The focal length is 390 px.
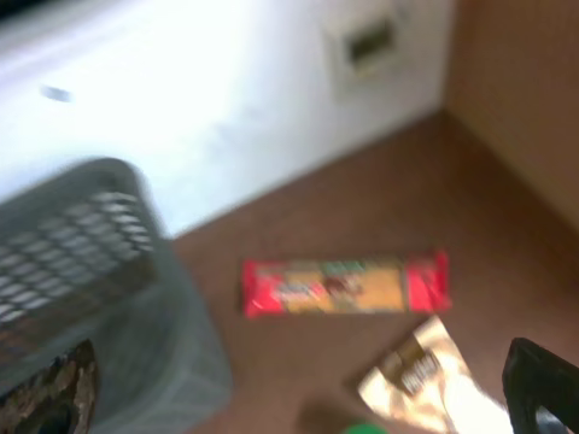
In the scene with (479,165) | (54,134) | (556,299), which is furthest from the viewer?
(479,165)

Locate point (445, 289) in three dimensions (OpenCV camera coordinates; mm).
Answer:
(226, 105, 556)

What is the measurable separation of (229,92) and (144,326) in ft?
1.24

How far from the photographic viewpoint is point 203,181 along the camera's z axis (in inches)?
25.86

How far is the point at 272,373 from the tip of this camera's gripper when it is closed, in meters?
0.52

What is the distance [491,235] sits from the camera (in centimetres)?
61.3

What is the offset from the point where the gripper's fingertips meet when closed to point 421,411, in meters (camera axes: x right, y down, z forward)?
(0.161, 0.207, 0.382)

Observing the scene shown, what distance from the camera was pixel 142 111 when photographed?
0.52 meters

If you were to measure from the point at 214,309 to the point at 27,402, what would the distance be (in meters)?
0.58

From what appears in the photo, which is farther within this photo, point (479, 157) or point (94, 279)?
point (479, 157)

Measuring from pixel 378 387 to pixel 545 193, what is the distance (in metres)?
0.42

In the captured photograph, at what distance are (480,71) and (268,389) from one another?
1.980ft

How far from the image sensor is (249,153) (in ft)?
2.14

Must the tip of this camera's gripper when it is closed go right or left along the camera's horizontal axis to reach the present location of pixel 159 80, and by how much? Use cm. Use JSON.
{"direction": "left", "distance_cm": 16.4}

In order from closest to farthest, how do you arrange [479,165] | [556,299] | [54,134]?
[54,134], [556,299], [479,165]

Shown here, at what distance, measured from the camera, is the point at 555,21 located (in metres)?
0.47

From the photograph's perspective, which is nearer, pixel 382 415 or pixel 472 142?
pixel 382 415

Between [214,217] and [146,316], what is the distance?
20.9 centimetres

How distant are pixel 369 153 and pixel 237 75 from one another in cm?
31.8

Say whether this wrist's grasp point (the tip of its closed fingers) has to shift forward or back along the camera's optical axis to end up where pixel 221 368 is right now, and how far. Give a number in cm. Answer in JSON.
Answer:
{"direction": "forward", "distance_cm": 41.9}

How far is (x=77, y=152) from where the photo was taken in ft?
1.70

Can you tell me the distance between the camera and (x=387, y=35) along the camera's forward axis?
1.912 ft

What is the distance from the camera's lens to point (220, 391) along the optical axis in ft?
1.72

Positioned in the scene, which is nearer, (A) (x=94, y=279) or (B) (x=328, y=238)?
(A) (x=94, y=279)

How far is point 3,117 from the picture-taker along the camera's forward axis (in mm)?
447

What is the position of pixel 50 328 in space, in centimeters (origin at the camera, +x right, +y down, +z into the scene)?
(-36.1, 16.8, 60.1)

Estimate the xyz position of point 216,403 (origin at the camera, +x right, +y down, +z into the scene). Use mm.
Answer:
(-100, 257, 542)
